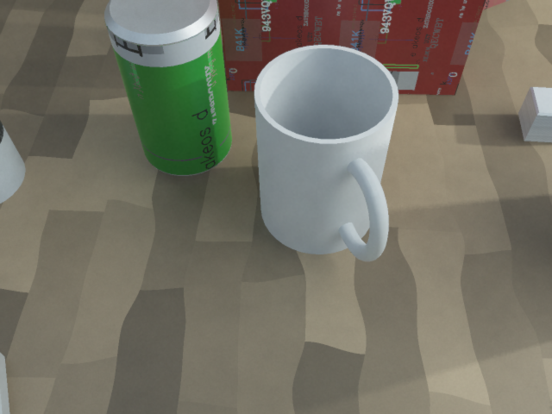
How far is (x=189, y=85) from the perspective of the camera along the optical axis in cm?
34.1

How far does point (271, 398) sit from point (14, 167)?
0.783 ft

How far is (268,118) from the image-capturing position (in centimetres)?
29.5

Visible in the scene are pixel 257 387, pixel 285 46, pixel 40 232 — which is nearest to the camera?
pixel 257 387

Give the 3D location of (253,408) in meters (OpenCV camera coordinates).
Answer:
(-0.013, 0.111, 0.312)

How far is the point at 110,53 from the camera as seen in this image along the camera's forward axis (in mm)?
493

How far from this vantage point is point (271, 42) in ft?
1.383

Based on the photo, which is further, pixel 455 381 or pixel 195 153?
pixel 195 153

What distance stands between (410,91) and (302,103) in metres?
0.133

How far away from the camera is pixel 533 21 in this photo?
0.511 meters

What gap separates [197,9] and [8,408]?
246mm

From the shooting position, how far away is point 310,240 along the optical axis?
35.7 centimetres

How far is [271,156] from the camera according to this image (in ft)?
1.029

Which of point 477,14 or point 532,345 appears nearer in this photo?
point 532,345

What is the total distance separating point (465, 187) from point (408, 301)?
0.103 m

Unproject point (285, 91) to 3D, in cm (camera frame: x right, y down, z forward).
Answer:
(0.6, -7.0, 34.6)

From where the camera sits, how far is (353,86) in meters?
0.344

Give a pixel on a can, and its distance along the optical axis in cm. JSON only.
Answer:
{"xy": [173, 80], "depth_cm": 33.4}
